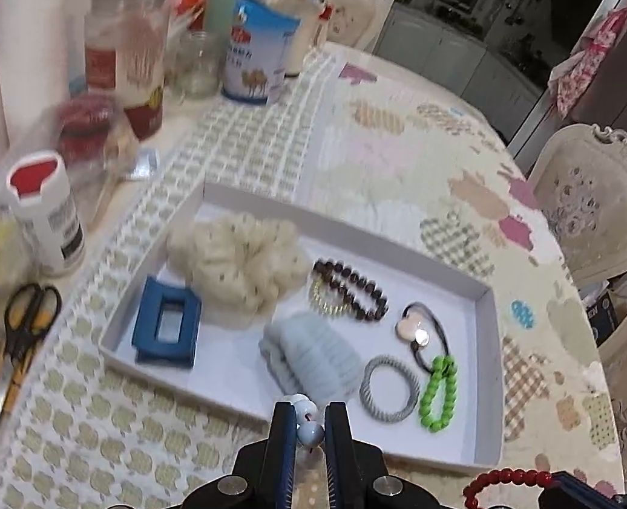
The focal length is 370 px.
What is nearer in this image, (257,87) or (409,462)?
(409,462)

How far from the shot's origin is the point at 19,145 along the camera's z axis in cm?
25.5

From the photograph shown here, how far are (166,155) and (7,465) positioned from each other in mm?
384

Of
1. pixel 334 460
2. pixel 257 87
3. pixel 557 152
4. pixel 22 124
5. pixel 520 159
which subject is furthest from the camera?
pixel 520 159

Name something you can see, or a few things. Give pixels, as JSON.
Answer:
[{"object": "white bead string", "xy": [307, 427]}]

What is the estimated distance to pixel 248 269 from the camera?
1.013ft

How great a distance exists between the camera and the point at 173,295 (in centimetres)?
28.2

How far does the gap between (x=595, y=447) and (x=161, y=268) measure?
542mm

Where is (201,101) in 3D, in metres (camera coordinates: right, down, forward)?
(-0.174, -0.251, 0.543)

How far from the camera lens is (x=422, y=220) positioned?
18.86 inches

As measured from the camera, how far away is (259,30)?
47.0 cm

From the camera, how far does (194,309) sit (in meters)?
0.275

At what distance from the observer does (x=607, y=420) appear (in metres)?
0.352

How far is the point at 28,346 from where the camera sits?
0.236 metres

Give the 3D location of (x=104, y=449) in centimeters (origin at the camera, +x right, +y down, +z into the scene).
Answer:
(-15.3, 13.4, 21.0)

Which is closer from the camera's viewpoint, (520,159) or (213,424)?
(213,424)

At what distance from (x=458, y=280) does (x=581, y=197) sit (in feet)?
2.430

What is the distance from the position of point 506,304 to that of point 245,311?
12.84 inches
